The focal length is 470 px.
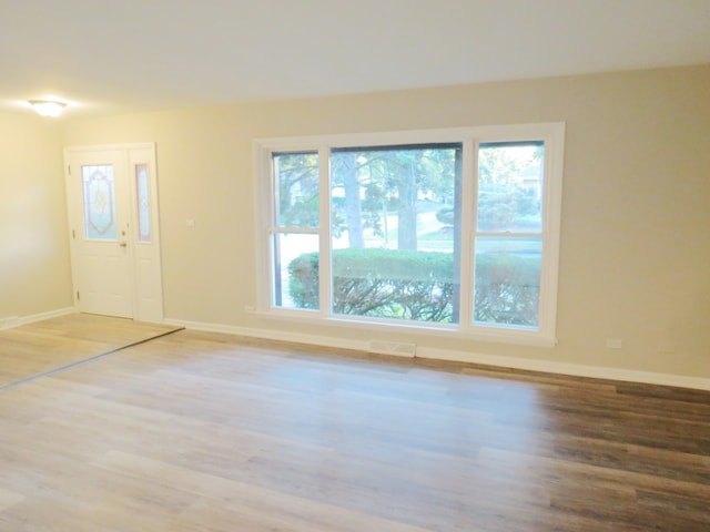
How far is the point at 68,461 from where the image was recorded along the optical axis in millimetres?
2697

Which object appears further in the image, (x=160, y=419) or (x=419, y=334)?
(x=419, y=334)

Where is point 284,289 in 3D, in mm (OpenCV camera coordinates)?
(-787, 266, 5211)

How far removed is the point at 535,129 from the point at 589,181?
63 cm

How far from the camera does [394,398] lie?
3566 mm

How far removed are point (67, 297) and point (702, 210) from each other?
7174mm

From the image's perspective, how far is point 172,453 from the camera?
109 inches

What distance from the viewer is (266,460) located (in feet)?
8.88

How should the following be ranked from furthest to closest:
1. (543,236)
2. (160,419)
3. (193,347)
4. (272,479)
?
(193,347)
(543,236)
(160,419)
(272,479)

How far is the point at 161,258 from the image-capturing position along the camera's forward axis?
5.67 m

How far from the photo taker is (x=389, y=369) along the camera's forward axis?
4.19 metres

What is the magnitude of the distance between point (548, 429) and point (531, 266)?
5.17 ft

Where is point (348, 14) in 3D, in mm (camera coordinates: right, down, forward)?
(-34, -1390, 2582)

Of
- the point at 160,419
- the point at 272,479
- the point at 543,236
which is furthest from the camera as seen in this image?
the point at 543,236

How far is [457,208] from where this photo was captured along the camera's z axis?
4.39m

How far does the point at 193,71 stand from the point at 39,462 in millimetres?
2921

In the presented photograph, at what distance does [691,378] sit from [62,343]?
19.6ft

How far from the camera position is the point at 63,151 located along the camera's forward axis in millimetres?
6125

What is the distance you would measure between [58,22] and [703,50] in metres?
4.09

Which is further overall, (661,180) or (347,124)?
(347,124)

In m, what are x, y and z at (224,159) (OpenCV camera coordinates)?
(-1.44, -1.18, 5.15)

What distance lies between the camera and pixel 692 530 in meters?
2.12

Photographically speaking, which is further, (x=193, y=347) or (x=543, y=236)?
(x=193, y=347)
